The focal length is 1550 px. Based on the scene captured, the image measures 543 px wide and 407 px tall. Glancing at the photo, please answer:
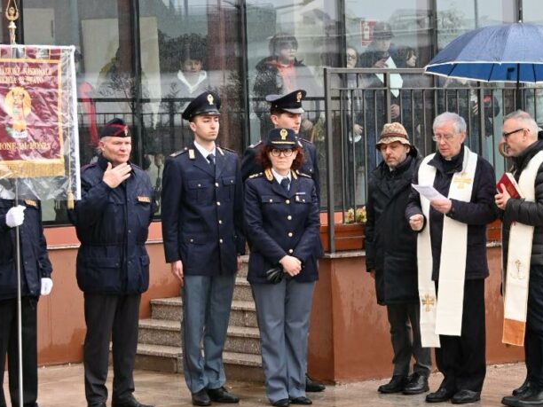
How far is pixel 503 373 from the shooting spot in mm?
11058

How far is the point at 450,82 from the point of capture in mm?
13368

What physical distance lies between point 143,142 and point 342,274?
2.63m

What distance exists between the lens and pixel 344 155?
428 inches

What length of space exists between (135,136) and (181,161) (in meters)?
2.70

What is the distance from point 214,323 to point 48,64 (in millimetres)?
2094

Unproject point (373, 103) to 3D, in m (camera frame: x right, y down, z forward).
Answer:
(0.73, -0.71, 11.03)

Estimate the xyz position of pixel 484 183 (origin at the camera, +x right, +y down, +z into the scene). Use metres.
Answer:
(1.33, -0.13, 9.62)

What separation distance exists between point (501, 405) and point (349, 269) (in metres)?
1.64

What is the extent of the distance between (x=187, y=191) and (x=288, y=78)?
141 inches

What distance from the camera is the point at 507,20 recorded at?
47.8 ft

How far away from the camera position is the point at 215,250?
9844 mm

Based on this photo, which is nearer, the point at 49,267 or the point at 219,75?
the point at 49,267

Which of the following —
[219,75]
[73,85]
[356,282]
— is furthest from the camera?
[219,75]

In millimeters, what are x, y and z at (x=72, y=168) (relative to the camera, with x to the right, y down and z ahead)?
(-1134, -202, 8923)

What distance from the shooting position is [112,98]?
40.8 feet

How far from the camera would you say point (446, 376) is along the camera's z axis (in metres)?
9.80

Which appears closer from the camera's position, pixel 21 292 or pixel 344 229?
pixel 21 292

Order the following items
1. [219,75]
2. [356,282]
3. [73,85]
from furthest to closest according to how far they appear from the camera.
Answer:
[219,75] > [356,282] > [73,85]

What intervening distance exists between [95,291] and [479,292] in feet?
7.80

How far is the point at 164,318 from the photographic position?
482 inches

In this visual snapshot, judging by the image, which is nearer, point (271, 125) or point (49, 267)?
point (49, 267)

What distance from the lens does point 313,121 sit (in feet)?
43.6
